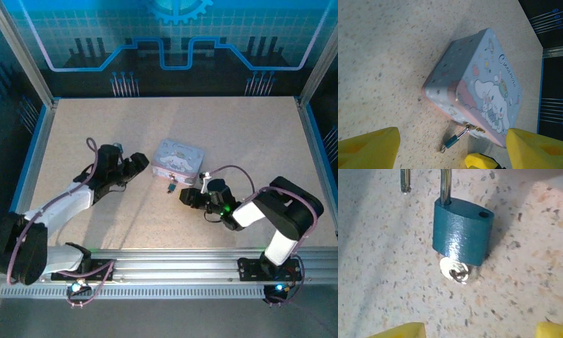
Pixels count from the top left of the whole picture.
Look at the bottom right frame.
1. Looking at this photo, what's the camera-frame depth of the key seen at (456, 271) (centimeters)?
14.7 centimeters.
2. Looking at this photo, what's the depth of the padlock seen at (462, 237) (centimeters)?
12.4 centimeters.
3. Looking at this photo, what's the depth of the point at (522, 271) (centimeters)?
12.0 centimeters.
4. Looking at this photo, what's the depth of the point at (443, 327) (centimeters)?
15.5 centimeters.
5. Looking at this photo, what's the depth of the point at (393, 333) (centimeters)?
8.7 centimeters.
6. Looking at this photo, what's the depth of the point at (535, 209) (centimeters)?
12.0 centimeters.
